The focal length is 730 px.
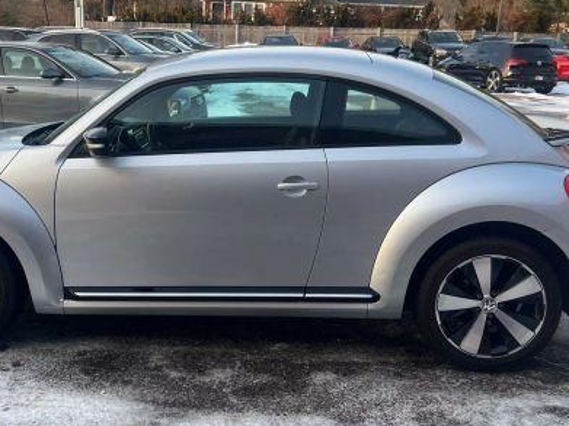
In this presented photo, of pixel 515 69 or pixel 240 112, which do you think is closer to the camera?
pixel 240 112

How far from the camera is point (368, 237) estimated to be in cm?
383

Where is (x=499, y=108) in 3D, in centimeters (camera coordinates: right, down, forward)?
(118, -58, 406)

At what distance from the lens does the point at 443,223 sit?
3.76 metres

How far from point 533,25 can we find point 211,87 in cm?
5478

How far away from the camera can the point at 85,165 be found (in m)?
3.81

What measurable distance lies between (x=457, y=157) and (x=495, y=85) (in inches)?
787

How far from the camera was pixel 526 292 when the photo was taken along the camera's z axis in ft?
12.6

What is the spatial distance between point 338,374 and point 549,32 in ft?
177

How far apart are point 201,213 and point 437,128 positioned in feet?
4.29

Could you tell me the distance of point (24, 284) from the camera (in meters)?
3.99

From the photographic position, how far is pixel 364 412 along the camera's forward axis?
11.7 feet

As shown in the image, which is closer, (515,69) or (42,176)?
(42,176)

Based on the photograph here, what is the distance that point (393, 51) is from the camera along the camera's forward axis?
27.7m

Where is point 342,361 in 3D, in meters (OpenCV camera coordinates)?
(0.32, 0.81, 4.09)

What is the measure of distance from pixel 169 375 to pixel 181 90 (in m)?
1.52

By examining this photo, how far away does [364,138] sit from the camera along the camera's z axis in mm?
3839

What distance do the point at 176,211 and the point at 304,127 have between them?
805 mm

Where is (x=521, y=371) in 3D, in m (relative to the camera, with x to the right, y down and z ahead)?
(1.26, 0.84, 4.03)

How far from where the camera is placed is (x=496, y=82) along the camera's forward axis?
22589 mm
